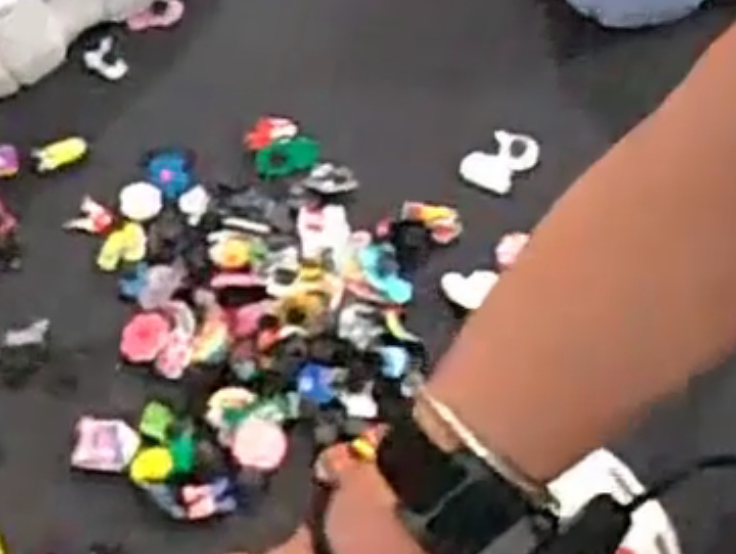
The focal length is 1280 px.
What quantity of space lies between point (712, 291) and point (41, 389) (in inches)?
16.70

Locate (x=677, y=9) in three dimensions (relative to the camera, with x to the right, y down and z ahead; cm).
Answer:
(19.0, -16.4, 76.8)

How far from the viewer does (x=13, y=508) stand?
0.685m

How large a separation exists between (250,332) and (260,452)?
6.5 centimetres

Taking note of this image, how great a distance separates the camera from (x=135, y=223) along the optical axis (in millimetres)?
751

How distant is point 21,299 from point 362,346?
0.667 feet

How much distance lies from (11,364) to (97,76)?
0.673 feet

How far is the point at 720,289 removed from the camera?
41.4cm

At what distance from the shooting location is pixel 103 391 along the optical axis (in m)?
0.715

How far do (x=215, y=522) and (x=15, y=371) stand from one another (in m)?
0.149

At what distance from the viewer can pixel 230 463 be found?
2.237ft

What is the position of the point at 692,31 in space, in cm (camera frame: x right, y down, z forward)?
(20.5, -15.5, 79.0)

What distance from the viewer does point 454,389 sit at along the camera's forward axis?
0.432 m

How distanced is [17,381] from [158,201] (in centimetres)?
12.9

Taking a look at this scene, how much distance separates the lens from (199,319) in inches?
27.93

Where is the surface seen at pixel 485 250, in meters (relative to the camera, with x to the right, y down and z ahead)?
(0.067, -0.016, 0.727)

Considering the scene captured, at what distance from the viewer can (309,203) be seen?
747mm

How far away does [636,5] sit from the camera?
2.509 feet
